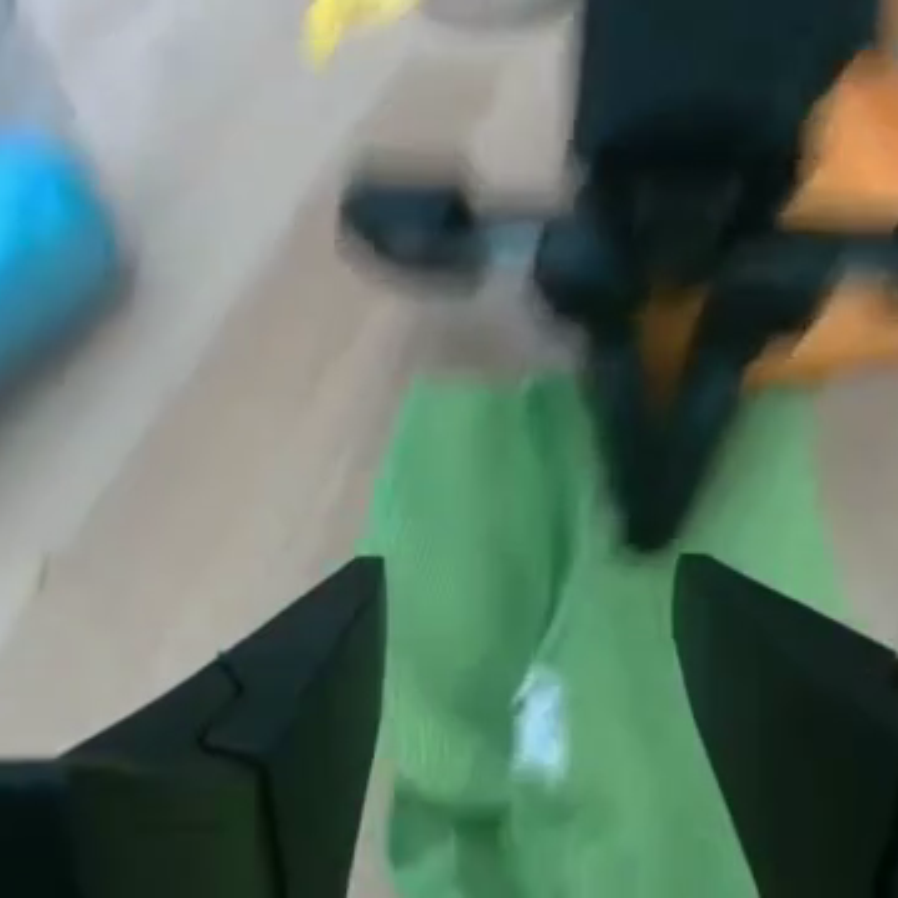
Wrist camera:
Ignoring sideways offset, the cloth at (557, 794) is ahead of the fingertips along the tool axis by 2.5 in.
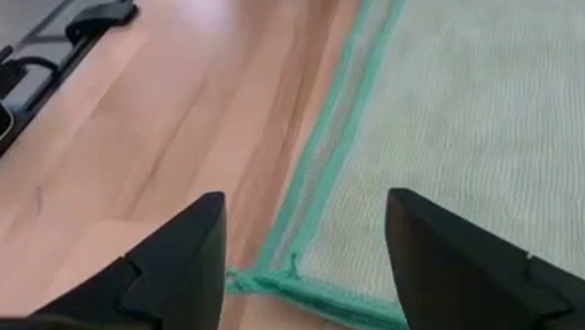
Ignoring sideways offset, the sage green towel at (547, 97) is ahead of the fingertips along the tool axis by 5.5 in.
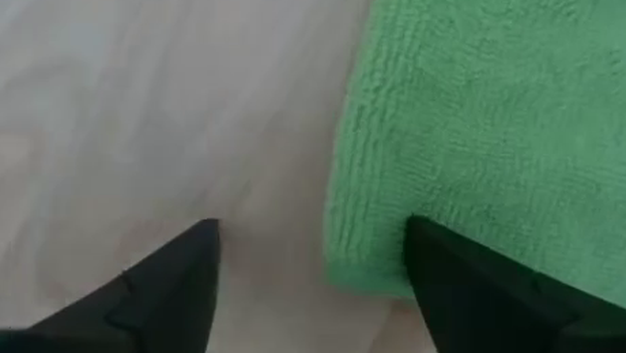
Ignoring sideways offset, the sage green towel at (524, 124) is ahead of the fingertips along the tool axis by 0.4 in.
